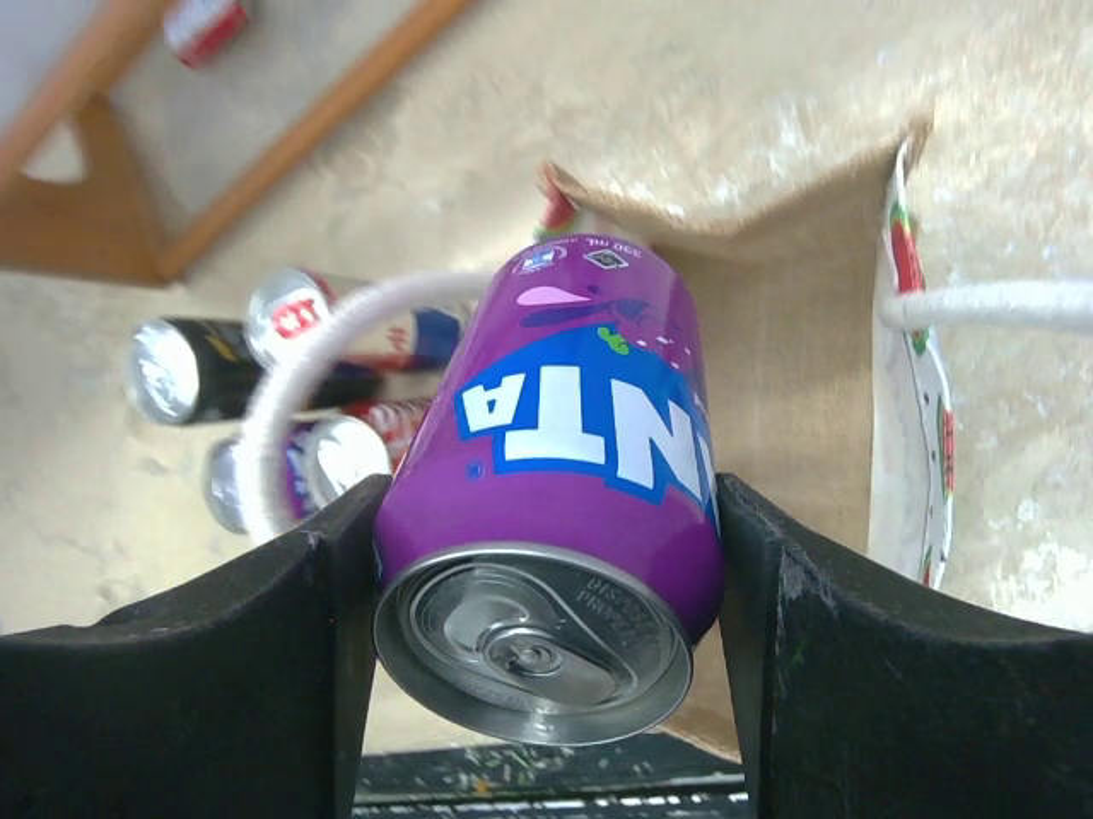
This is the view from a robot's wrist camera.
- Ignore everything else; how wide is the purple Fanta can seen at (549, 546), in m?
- Somewhere near 0.056 m.
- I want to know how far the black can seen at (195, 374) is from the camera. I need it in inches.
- Roughly 12.9 in from the viewpoint.
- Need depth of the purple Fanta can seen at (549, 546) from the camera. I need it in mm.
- 96 mm, roughly.
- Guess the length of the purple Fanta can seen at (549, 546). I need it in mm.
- It measures roughly 115 mm.
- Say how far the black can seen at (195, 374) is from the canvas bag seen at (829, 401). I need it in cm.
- They're about 31.9 cm apart.
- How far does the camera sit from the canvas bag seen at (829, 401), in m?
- I'd estimate 0.346 m.
